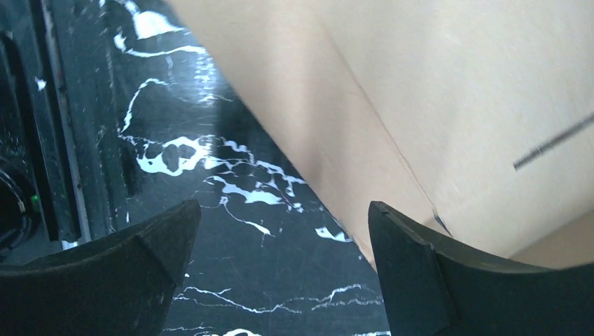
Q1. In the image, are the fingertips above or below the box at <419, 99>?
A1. below

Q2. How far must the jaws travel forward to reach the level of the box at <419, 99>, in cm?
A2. 7.2

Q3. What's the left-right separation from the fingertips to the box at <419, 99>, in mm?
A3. right 85

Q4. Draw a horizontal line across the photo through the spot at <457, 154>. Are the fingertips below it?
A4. yes

